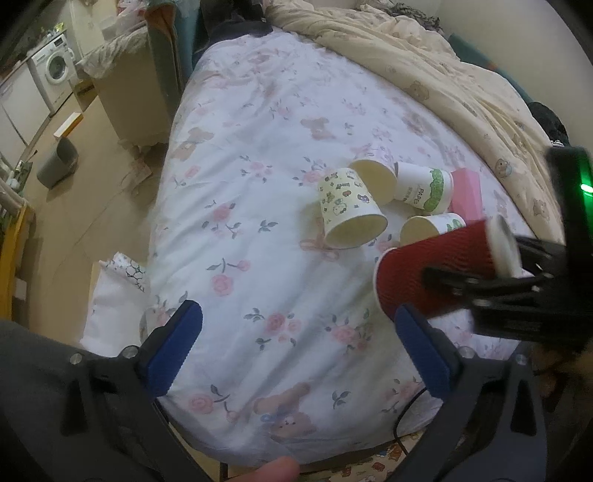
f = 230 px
Is it the red cup at <407, 276> or pixel <338, 329> that's farther from the camera? -> Pixel <338, 329>
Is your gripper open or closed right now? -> My gripper is open, with its two blue-padded fingers spread wide apart.
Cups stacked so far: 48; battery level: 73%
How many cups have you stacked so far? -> I have stacked 48 cups so far.
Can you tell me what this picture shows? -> It shows several paper cups on a bed with a floral and teddy bear sheet, with a second black gripper holding a red cup on the right.
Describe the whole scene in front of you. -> A bed covered in a pale sheet with pink flowers and teddy bears fills most of the view, with a cream bear-print cover bunched up along its far side. A group of patterned, white and pink cups lies on the bed, and a black gripper on the right holds a red ribbed cup. On the left is a tiled floor with a dark bin lying on it and a white washing machine in the background.
